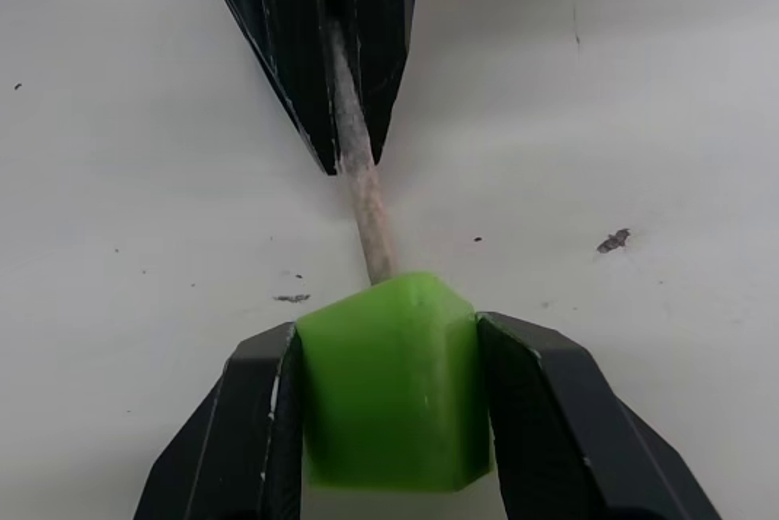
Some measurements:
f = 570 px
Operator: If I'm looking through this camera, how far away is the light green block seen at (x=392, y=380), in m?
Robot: 0.080 metres.
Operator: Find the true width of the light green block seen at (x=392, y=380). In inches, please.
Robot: 1.1 inches.
